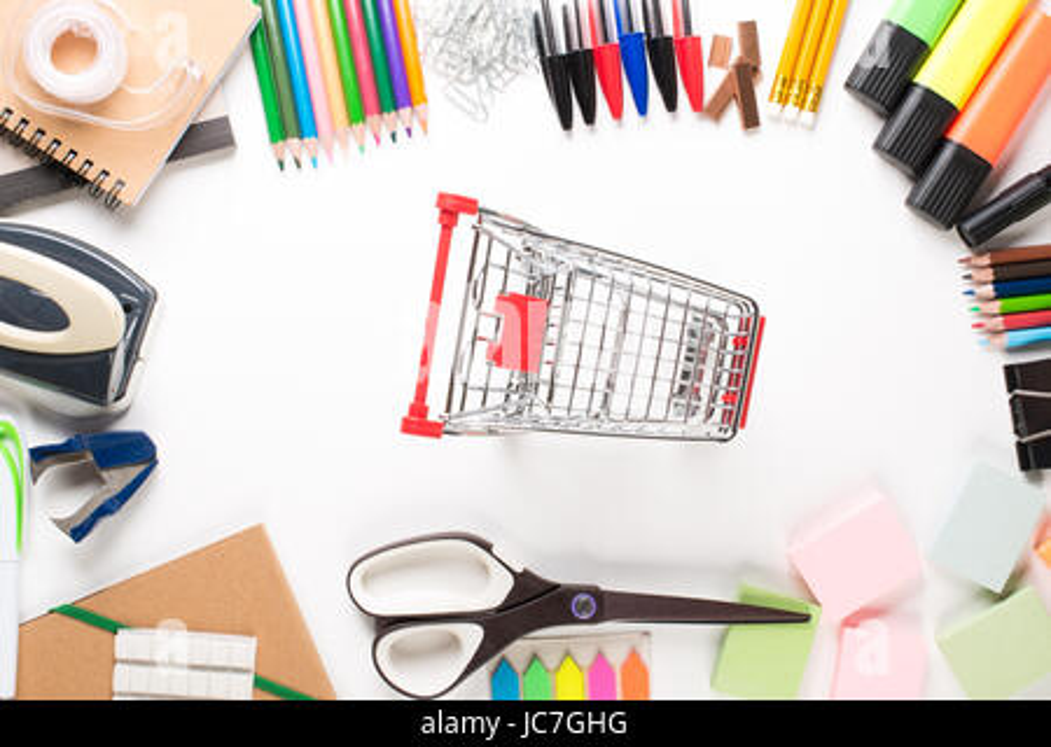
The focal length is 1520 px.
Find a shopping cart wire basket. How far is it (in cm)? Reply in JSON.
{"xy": [585, 339], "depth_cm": 66.5}
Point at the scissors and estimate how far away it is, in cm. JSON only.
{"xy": [491, 608], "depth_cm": 68.4}
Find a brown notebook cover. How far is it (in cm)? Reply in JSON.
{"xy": [185, 598], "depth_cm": 69.9}
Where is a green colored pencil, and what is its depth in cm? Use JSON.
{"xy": [269, 92], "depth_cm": 69.8}
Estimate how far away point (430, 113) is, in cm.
70.5
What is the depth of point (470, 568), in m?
0.701
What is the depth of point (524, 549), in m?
0.706
